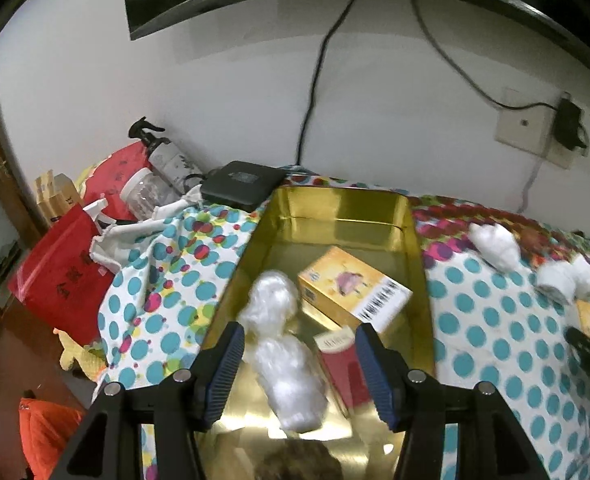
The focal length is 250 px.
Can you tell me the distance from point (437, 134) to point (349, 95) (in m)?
0.137

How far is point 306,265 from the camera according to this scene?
10.26 inches

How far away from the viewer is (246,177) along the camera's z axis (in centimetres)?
37.5

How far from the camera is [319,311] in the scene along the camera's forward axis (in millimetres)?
215

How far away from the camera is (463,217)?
30.2 centimetres

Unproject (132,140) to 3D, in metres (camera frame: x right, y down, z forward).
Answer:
(-0.368, -0.234, 0.447)

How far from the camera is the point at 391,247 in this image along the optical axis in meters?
0.267

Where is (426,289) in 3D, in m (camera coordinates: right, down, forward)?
(0.098, 0.035, 0.164)

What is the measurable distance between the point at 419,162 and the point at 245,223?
26.9cm

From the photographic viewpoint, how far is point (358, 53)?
254 millimetres

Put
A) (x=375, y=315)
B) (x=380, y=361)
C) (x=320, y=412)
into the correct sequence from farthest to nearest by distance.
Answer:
1. (x=375, y=315)
2. (x=320, y=412)
3. (x=380, y=361)

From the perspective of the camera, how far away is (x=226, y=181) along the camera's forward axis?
1.219 ft

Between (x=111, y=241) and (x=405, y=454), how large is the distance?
1.299 feet

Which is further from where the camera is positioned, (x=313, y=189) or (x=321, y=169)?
(x=321, y=169)

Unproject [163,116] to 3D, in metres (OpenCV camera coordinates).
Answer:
(-0.254, -0.246, 0.395)

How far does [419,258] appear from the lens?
0.190m

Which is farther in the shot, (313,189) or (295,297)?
(313,189)

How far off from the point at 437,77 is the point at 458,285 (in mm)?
266

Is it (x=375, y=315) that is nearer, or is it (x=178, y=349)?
(x=375, y=315)

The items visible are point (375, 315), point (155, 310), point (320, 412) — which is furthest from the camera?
point (155, 310)

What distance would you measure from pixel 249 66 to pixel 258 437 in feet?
1.445

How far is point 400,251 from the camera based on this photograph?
0.261 m

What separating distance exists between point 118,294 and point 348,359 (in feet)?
0.929
